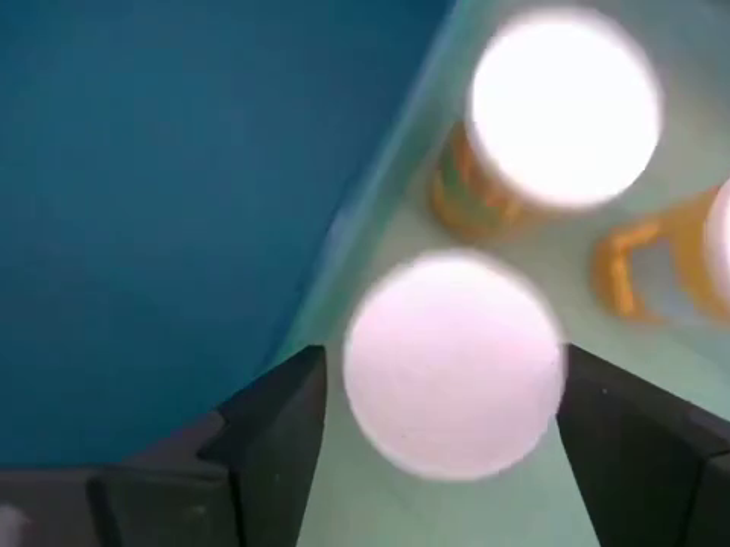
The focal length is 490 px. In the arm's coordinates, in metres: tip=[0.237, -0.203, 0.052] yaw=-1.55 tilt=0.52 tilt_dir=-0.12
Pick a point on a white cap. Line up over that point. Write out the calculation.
White cap: pixel (453, 373)
Going straight down, the gripper lands at: (432, 358)
Error right in the image ≈ -0.001 m
Error up in the image ≈ -0.002 m
Image right, in the arm's axes = (cos(yaw), sin(yaw)) = (cos(-1.55), sin(-1.55)) = (0.021, -1.000)
Image up, in the arm's axes = (-sin(yaw), cos(yaw)) = (1.000, 0.021)
Move = error right × image right + error up × image up = -0.001 × (0.021, -1.000) + (-0.002) × (1.000, 0.021) = (-0.002, 0.001) m
New position = tip + move = (0.237, -0.203) + (-0.002, 0.001) = (0.235, -0.202) m
Distance to move = √((-0.002)² + 0.001²) = 0.002 m
Lined up to begin with (within 0.02 m)? 0.002 < 0.02, so yes
